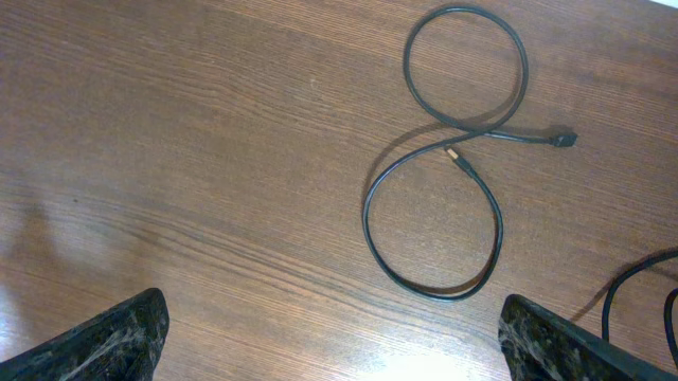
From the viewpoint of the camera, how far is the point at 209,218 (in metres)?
0.37

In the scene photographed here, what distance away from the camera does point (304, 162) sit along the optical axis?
37.4 cm

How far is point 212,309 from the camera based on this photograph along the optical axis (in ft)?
1.21

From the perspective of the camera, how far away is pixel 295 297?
0.37 metres

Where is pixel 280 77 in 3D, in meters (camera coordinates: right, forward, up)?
(-0.062, 0.377, 0.122)

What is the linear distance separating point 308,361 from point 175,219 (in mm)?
210

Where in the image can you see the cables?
(434, 229)

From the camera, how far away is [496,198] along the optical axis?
14.78 inches

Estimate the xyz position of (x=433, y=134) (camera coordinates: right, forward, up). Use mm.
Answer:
(107, 377, 59)

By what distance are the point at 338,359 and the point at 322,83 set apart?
0.30 metres

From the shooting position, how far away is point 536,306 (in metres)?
0.08

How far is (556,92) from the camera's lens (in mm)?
379

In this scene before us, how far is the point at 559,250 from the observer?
0.38 meters

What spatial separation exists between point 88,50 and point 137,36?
0.06 metres

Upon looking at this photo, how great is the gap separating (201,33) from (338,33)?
15.1cm
